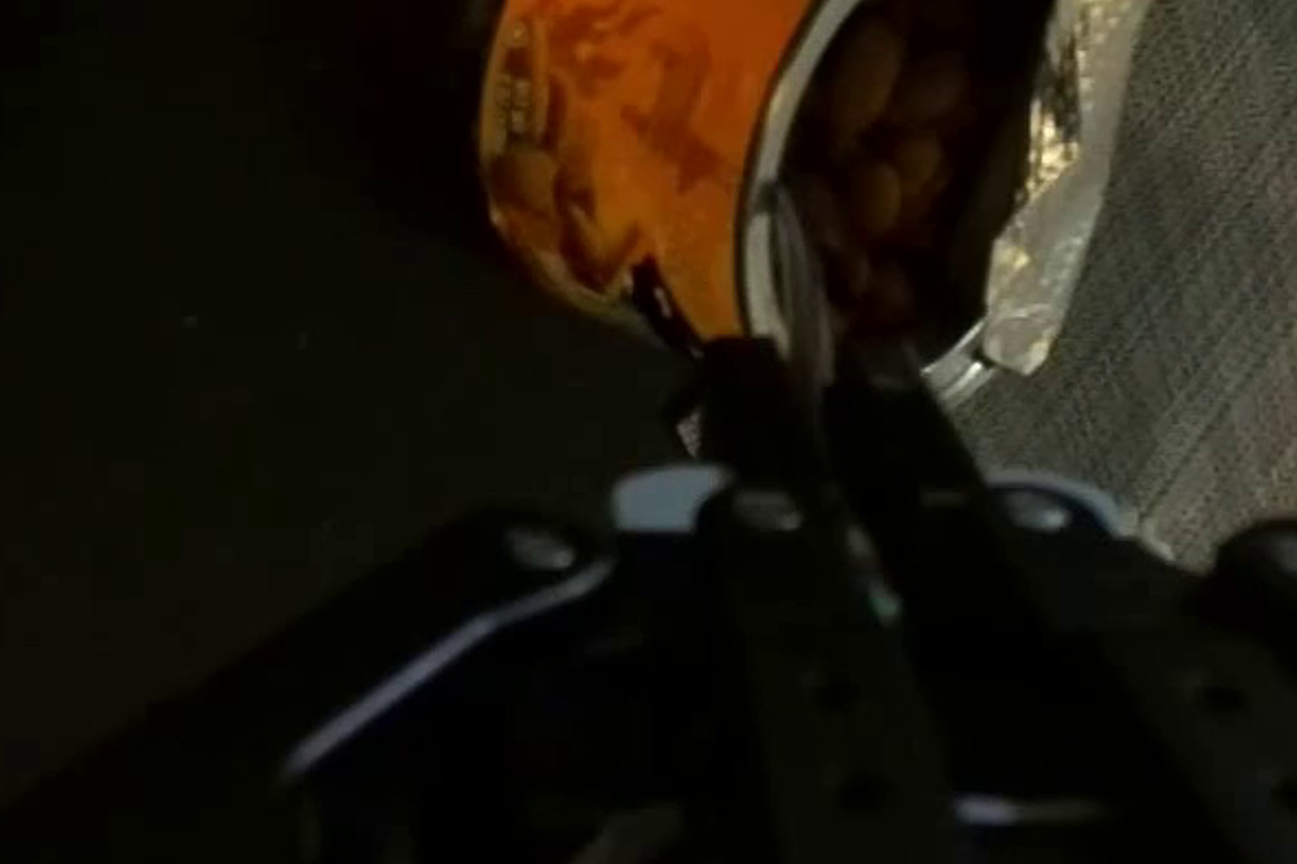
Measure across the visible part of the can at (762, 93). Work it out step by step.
Actual size ≈ 7.9 cm
Edges: (496, 25), (1024, 161)
Size in the image = √((1024 - 496)² + (161 - 25)²) = 545 px
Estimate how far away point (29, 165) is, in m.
0.216
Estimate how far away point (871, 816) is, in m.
0.086
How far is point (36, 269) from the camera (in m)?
0.221
